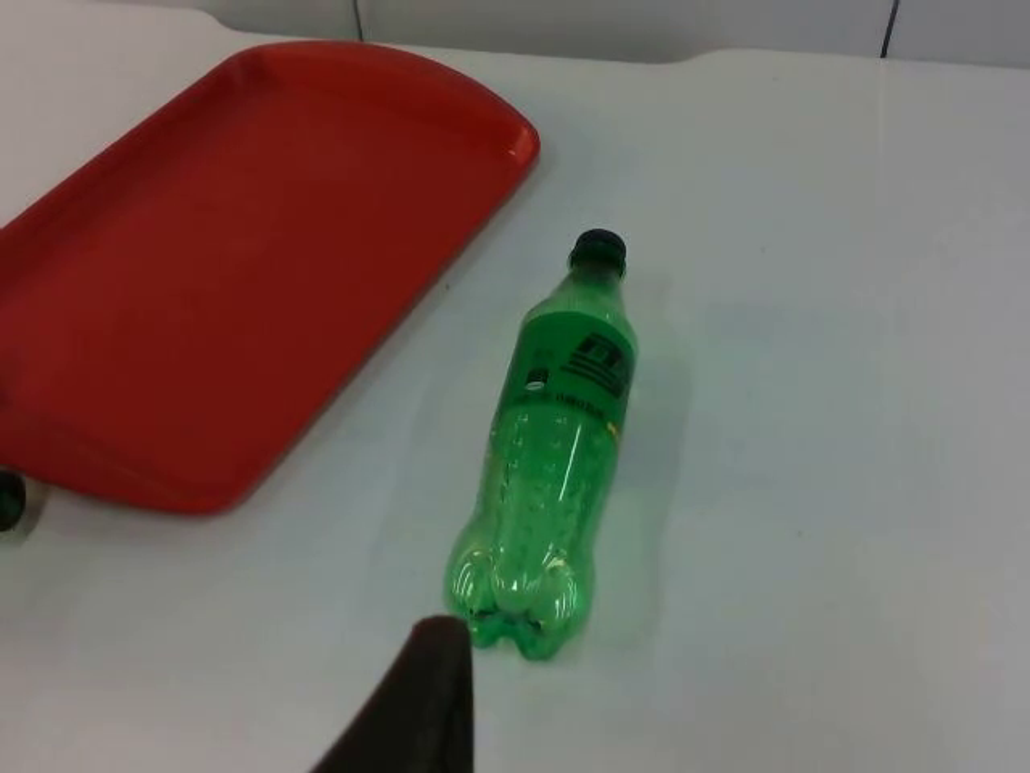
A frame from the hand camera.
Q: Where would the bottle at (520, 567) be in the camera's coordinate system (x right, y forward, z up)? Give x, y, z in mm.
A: (3, 401, -63)
